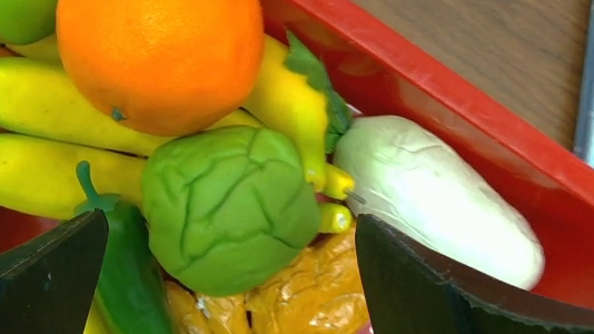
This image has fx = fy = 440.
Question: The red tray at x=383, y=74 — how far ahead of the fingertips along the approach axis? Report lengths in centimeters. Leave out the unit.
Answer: 6.4

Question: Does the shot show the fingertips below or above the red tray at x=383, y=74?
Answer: below

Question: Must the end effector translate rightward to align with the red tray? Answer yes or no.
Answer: yes

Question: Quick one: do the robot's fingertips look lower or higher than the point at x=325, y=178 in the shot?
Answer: lower

